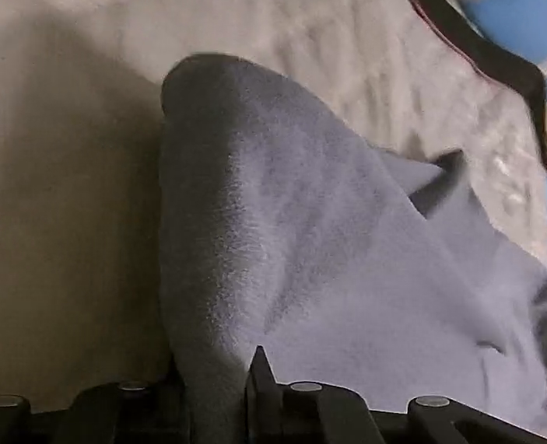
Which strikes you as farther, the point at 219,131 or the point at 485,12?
the point at 485,12

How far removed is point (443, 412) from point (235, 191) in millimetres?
71

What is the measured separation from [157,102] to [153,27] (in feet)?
0.09

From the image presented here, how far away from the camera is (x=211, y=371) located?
11.5 cm

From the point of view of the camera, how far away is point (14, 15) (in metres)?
0.14

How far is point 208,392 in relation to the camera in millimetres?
112

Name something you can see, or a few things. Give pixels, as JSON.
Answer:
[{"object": "grey garment", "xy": [296, 229]}]

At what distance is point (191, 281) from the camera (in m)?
0.13

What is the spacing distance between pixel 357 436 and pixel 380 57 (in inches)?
11.36

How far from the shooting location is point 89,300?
148 millimetres

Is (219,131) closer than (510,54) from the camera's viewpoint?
Yes

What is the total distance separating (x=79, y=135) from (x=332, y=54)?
176 mm

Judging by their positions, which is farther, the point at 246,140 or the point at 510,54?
the point at 510,54

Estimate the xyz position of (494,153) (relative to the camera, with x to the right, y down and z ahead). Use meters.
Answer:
(0.244, -0.075, 0.606)

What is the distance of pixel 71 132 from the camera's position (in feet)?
0.50

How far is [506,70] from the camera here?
64.1cm

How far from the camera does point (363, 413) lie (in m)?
0.09

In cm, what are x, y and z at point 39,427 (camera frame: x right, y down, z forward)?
(-3.9, 3.5, 8.8)
